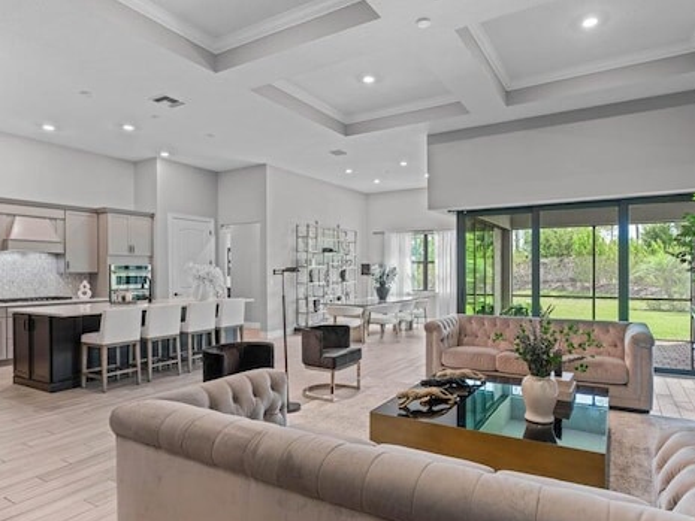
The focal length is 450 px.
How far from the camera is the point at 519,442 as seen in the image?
2406mm

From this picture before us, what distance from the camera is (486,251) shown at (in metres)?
6.94

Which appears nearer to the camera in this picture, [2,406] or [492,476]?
[492,476]

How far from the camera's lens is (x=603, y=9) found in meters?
3.82

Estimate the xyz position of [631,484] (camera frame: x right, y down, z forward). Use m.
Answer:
(1.78, 1.41, 2.65)

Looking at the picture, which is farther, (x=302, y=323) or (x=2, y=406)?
(x=302, y=323)

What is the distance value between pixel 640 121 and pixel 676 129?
40cm

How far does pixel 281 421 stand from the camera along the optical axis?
2.72m

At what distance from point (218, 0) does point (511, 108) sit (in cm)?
360

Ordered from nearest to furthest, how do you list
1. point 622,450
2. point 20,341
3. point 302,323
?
1. point 622,450
2. point 20,341
3. point 302,323

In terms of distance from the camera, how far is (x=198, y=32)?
446cm

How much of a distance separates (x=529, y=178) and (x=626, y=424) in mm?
3450

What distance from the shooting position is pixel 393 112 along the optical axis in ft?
20.9

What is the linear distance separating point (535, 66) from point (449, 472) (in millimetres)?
5067

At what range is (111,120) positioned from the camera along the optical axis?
645 centimetres

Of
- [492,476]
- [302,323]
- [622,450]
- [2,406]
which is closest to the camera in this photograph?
[492,476]

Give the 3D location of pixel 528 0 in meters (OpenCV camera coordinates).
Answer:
(1.38, -1.97, 3.36)

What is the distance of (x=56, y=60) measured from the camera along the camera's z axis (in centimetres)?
465

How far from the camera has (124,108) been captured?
596cm

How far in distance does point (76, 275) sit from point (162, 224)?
1.62 metres

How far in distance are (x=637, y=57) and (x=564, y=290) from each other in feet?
9.97

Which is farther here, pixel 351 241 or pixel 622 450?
pixel 351 241

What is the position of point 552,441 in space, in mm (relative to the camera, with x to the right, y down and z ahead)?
(1157, 1020, 2425)
